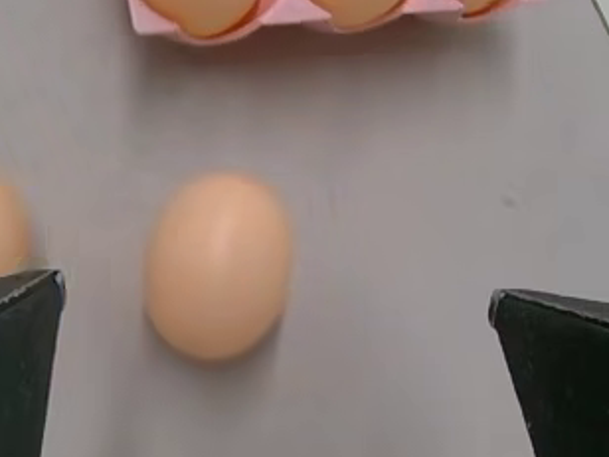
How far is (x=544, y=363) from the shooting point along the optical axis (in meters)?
0.093

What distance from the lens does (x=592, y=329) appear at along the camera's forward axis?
8.2cm

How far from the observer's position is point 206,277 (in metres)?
0.180

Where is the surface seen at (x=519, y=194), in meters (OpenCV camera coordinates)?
(0.067, -0.010, 0.256)

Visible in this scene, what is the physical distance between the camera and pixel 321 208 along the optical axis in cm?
22.6

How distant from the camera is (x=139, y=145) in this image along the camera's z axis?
0.711 feet

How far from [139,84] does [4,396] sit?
16.4 centimetres

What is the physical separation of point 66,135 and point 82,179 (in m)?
0.014

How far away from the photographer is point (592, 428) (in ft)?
0.269

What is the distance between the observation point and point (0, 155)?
0.660ft

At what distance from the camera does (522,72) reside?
278 mm

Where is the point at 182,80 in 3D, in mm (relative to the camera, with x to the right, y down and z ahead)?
(-36, -44, 231)

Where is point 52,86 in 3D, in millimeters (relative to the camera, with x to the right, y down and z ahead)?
(-71, -40, 215)

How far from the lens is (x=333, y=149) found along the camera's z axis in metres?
0.238
